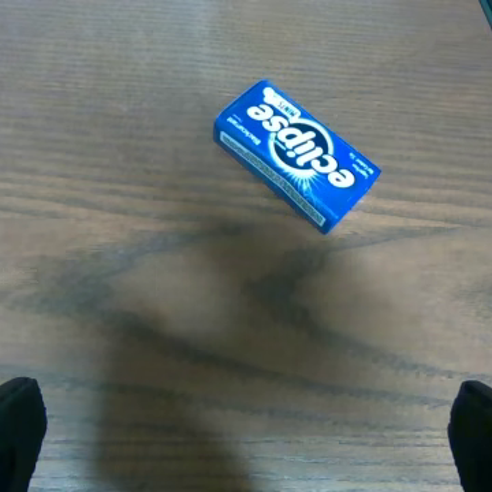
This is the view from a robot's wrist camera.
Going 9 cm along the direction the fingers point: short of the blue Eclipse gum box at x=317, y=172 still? yes
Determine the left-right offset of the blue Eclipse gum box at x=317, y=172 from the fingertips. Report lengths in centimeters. right: 3.5 cm
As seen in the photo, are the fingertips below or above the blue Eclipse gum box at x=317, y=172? below
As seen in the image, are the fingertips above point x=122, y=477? yes
